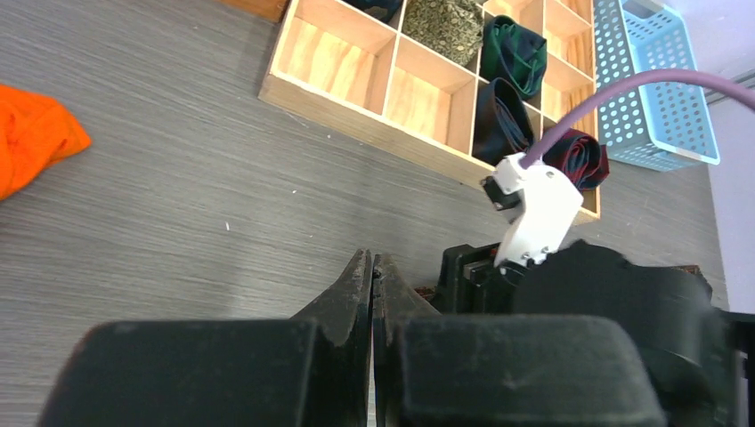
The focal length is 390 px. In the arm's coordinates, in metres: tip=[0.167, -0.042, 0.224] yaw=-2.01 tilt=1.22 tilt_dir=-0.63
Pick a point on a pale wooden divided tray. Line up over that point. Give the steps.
Pale wooden divided tray: pixel (354, 76)
Going straight down, the gripper lands at: (256, 301)
Error right in the image ≈ 0.080 m
Error up in the image ≈ 0.245 m
Image right, in the arm's axes = (cos(yaw), sin(yaw)) = (cos(-2.01), sin(-2.01)) = (-0.425, -0.905)
Image up, in the arm's axes = (-sin(yaw), cos(yaw)) = (0.905, -0.425)
Move = error right × image right + error up × image up = 0.080 × (-0.425, -0.905) + 0.245 × (0.905, -0.425) = (0.188, -0.177) m
Target = tip + move = (0.167, -0.042) + (0.188, -0.177) = (0.355, -0.219) m
Length of the move = √(0.188² + (-0.177)²) = 0.258 m
Lined up before the move (within 0.02 m)? 0.258 ≥ 0.02, so no
